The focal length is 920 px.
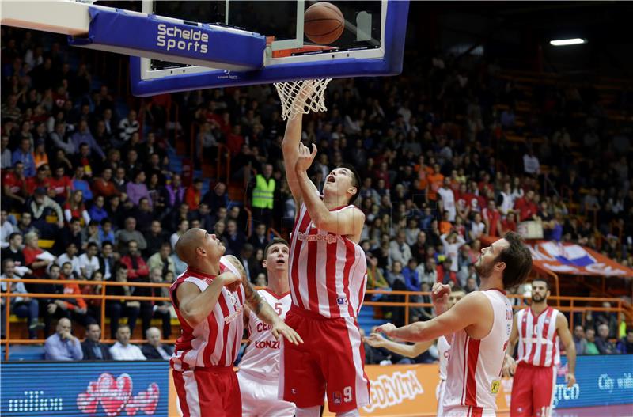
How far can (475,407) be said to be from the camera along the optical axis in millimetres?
5309

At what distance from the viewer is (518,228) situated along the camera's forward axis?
58.4 ft

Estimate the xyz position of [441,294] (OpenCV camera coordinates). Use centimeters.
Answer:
(78, 54, 570)

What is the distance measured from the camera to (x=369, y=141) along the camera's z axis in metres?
17.0

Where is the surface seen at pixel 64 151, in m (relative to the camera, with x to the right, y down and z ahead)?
(-3.62, -0.82, 13.19)

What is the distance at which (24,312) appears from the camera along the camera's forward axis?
1105 centimetres

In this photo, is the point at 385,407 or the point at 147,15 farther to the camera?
the point at 385,407

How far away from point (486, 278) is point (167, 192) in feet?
27.8

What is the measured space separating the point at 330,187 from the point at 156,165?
8.32 m

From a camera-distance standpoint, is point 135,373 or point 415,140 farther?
point 415,140

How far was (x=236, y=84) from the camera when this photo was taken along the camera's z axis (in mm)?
6113

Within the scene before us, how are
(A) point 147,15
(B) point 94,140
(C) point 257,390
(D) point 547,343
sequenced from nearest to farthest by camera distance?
(A) point 147,15, (C) point 257,390, (D) point 547,343, (B) point 94,140

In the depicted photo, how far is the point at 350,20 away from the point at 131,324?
260 inches

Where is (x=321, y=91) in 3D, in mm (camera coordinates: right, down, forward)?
(34, -784, 6145)

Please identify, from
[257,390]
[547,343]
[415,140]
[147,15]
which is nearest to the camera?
[147,15]

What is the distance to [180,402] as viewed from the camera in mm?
5914

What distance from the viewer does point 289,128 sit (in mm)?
5758

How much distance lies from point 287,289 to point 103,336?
182 inches

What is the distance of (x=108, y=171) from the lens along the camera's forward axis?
13.0m

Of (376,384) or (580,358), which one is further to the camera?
(580,358)

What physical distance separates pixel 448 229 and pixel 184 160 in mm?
4542

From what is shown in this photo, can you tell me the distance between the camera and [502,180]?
61.1ft

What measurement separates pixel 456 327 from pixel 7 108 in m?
9.94
